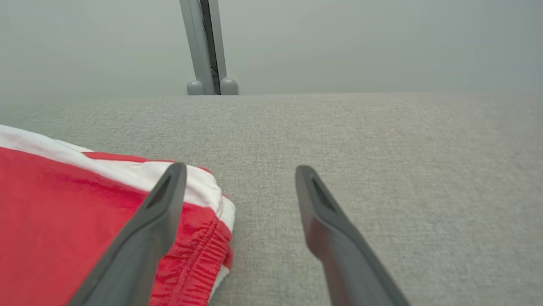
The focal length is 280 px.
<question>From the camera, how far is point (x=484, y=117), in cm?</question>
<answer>28.2</answer>
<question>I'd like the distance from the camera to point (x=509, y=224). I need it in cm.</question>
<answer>18.3</answer>
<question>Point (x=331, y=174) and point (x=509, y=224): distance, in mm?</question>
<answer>113</answer>
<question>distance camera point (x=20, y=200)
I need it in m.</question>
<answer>0.199</answer>
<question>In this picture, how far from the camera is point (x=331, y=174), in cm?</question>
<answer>21.5</answer>
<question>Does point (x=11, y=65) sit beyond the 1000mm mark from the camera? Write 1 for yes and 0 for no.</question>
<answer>0</answer>
